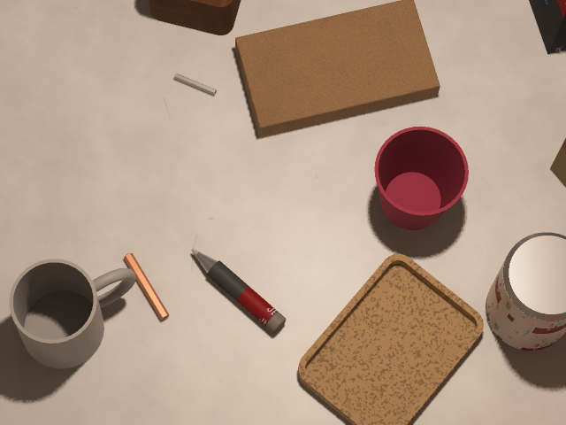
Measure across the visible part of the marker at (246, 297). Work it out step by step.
Physical span ≈ 10.3 cm
Opposite edges: (192, 249), (280, 326)
Apparent span = √((280 - 192)² + (326 - 249)²) = 117 px
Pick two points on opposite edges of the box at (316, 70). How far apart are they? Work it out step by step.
Physical span ≈ 16.6 cm
Opposite edges: (246, 87), (427, 45)
Apparent span = √((427 - 246)² + (87 - 45)²) = 186 px
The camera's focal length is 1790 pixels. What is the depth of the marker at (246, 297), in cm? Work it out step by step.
Depth = focal length · physical span / apparent span = 1790 · 10.3 / 117 = 157.6 cm
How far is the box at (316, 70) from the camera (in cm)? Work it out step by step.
Depth = focal length · physical span / apparent span = 1790 · 16.6 / 186 = 159.8 cm
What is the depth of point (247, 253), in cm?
154.9
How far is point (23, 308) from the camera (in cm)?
149.8
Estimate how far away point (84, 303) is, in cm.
152.7
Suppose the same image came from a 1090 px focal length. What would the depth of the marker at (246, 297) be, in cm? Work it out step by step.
Depth = focal length · physical span / apparent span = 1090 · 10.3 / 117 = 96.0 cm
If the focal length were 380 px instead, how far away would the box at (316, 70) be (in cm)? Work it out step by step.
Depth = focal length · physical span / apparent span = 380 · 16.6 / 186 = 33.9 cm
